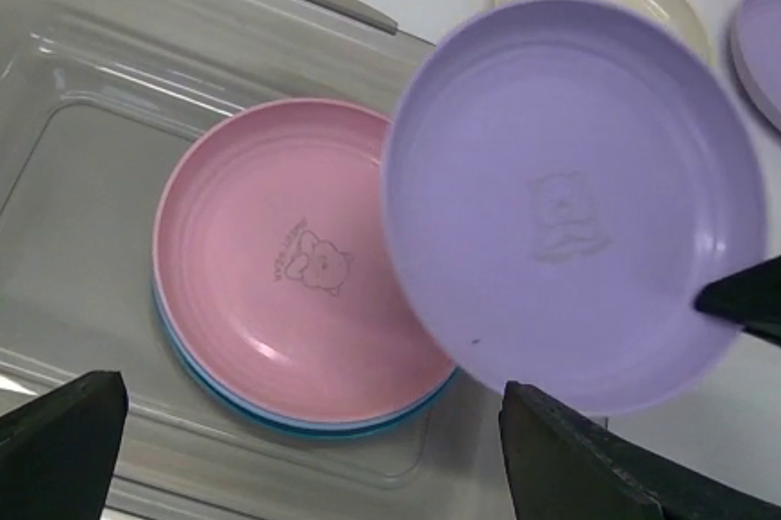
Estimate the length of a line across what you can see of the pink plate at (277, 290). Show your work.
Actual span ~ 19.0 cm
Opposite edges: (246, 111), (330, 422)
Apparent span = sqrt((330 - 246)**2 + (422 - 111)**2) = 322 px
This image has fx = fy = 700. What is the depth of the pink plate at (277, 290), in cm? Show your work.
Depth = focal length * actual span / apparent span = 700 * 19.0 / 322 = 41.3 cm
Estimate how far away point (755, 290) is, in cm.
31.8
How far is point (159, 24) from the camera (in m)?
0.479
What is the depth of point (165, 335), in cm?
41.7
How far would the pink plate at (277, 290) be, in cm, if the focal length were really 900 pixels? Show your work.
Depth = focal length * actual span / apparent span = 900 * 19.0 / 322 = 53.1 cm
